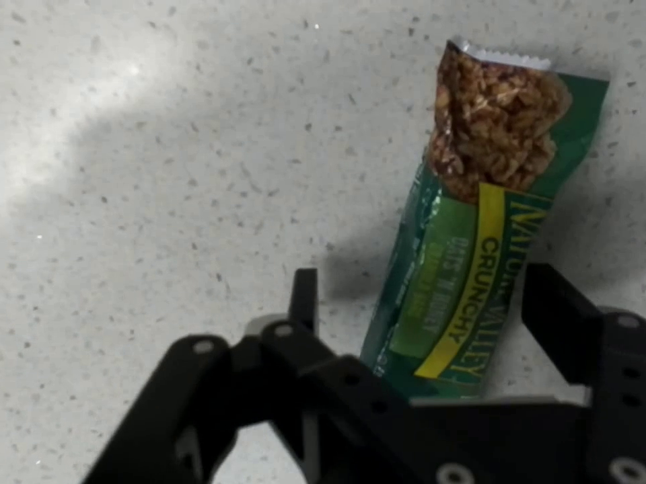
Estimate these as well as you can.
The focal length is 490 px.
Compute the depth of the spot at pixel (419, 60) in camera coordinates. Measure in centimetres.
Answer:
15.1
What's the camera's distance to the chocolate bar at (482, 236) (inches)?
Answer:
5.6
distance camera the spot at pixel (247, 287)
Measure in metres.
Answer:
0.178
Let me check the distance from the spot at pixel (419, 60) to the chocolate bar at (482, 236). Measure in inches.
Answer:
2.3
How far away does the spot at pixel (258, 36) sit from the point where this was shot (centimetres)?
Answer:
15.0
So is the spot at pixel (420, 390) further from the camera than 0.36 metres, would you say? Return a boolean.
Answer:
False
